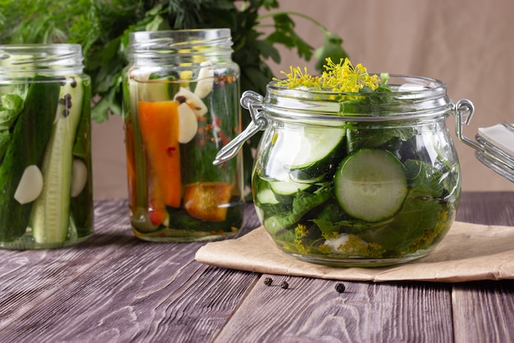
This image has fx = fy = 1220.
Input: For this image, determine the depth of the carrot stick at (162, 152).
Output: 73.7 cm
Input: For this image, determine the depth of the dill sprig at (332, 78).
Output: 65.2 cm
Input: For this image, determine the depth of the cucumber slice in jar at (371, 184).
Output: 62.4 cm
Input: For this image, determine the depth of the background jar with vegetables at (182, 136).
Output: 73.4 cm
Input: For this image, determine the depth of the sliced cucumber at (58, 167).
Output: 73.7 cm
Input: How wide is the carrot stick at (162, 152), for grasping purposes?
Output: 2.0 cm
